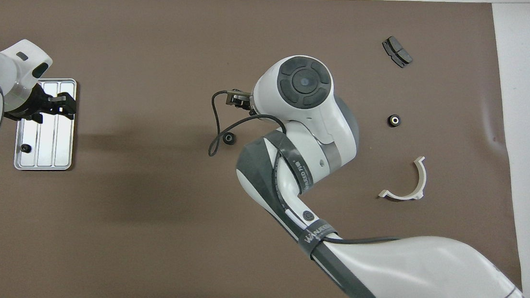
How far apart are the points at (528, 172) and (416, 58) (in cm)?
41.2
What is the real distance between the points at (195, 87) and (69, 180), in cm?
40.5
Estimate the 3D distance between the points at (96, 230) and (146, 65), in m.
0.449
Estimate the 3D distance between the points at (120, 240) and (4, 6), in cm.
72.5
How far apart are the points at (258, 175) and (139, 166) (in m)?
0.500
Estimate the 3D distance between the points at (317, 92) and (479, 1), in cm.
85.1
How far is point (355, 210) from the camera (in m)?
0.855
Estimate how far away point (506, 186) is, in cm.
85.9
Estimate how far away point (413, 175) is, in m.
0.861
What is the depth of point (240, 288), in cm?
82.4
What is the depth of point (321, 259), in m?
0.391
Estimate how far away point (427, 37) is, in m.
0.923
